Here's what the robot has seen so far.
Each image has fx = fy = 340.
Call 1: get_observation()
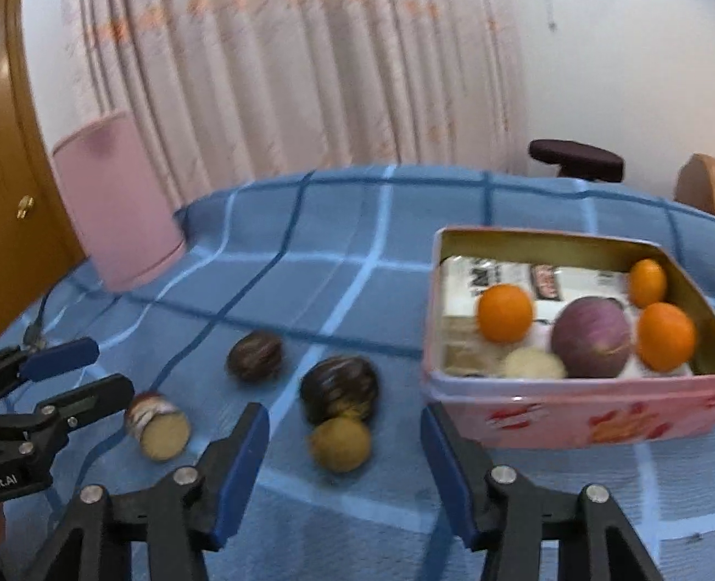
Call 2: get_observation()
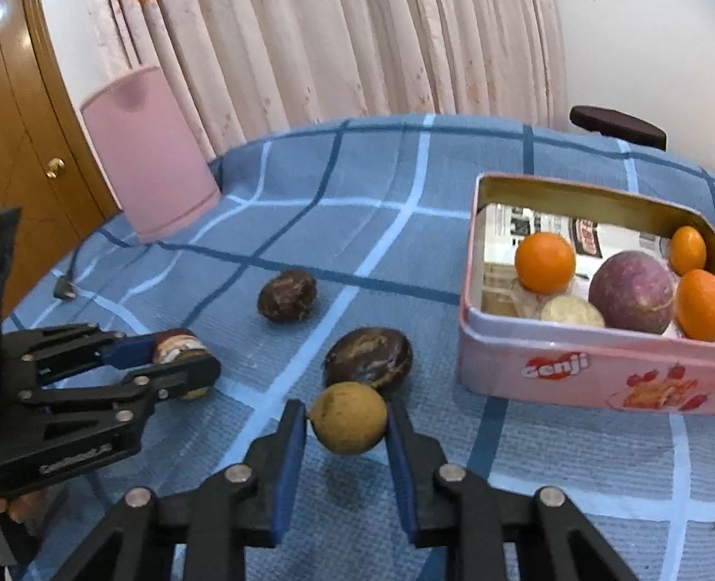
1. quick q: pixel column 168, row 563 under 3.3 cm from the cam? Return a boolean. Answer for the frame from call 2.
False
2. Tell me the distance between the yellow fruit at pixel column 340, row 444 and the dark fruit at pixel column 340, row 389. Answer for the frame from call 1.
About 2.6 cm, straight-line.
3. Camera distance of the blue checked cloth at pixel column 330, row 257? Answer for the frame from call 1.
Depth: 32.0 cm.
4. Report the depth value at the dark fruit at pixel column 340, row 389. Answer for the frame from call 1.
Its depth is about 14.9 cm.
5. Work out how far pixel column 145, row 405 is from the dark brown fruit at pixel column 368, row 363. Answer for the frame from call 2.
It's about 9.9 cm.
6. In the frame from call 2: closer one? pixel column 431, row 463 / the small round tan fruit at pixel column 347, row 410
Pixel column 431, row 463 is in front.
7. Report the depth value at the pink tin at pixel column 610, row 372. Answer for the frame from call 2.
Maybe 10.7 cm.
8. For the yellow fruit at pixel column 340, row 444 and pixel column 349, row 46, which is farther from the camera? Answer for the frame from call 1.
Pixel column 349, row 46 is further away.
